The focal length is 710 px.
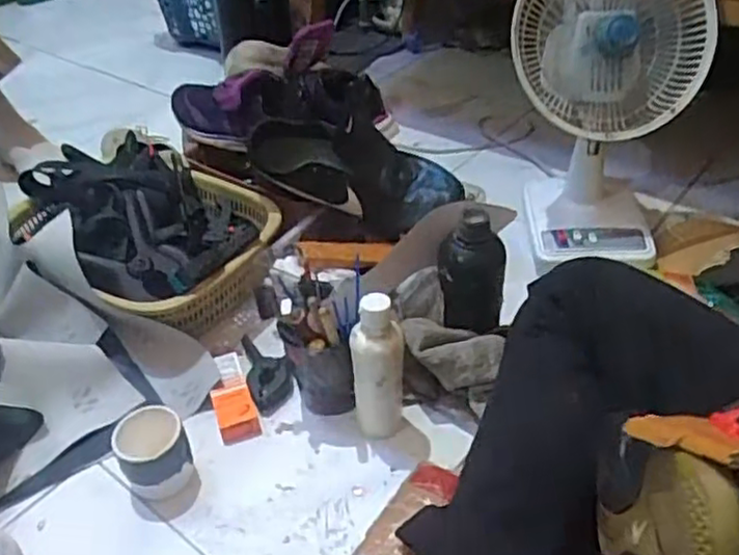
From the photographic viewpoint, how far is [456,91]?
1287mm

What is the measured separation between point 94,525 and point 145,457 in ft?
0.30

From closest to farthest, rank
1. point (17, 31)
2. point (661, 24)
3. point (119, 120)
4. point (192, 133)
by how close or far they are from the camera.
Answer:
point (661, 24), point (192, 133), point (119, 120), point (17, 31)

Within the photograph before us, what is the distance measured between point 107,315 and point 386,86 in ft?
2.51

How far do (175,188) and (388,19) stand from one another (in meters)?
0.76

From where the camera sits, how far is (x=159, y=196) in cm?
86.5

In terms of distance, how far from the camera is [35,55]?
145.5cm

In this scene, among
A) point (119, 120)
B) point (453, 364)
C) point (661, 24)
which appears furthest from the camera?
point (119, 120)

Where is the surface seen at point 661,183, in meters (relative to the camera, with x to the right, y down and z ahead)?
(0.423, -0.136, 1.054)

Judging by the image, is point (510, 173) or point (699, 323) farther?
point (510, 173)

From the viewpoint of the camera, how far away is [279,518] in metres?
0.65

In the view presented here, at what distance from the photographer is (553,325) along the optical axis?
1.991 ft

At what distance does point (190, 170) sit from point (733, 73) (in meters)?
0.79

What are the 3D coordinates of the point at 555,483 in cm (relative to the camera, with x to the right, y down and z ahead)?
(13.5, 15.0, 52.5)

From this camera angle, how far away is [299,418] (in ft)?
2.40

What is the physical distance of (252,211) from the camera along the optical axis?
2.912 ft

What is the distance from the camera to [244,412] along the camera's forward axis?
715 mm

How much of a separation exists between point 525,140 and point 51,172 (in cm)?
67.7

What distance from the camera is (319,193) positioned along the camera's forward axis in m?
0.83

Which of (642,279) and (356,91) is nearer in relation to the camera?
(642,279)

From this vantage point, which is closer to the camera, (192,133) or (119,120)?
(192,133)

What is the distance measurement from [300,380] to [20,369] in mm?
301

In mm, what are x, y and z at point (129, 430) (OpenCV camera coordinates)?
(-224, 142, 653)
